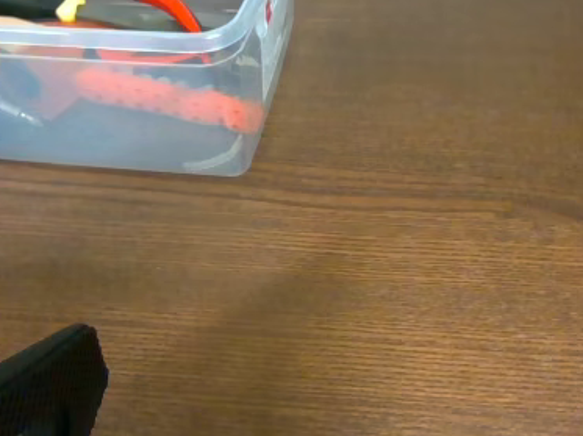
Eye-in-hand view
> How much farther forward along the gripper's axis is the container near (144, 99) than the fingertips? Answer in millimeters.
Around 152 mm.
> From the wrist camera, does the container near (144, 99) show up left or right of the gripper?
Left.
